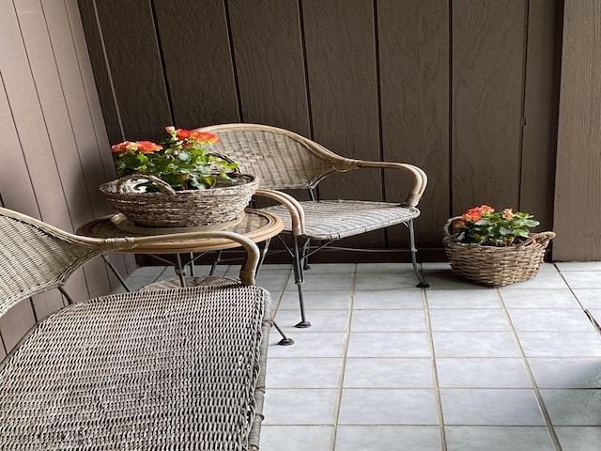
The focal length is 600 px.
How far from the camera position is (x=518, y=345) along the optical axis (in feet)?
6.81

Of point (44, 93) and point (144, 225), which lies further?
point (44, 93)

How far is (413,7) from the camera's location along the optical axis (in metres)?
2.54

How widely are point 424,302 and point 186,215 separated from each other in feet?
3.71

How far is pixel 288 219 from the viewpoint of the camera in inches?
95.0

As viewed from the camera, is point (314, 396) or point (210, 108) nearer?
point (314, 396)

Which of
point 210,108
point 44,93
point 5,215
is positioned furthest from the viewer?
point 210,108

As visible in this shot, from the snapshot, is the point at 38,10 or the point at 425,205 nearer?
the point at 38,10

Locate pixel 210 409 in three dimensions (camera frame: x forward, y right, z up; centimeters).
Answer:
(114, -17, -35)

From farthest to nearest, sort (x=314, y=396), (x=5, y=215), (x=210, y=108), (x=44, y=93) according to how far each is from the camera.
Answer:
1. (x=210, y=108)
2. (x=44, y=93)
3. (x=314, y=396)
4. (x=5, y=215)

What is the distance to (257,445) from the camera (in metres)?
1.08

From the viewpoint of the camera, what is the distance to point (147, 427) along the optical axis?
111 cm

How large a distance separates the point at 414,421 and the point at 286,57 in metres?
1.67

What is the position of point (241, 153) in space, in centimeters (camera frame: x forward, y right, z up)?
(265, -26, 32)

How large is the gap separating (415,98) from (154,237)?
4.90 feet

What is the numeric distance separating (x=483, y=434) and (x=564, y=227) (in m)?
1.39

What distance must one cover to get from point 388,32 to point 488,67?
46 cm

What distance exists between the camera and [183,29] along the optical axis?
8.80 ft

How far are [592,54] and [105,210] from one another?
222 cm

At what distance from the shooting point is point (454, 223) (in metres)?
2.80

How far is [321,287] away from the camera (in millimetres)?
2697

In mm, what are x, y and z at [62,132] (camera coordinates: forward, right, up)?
(2410, -961, 374)

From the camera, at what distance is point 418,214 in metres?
2.42
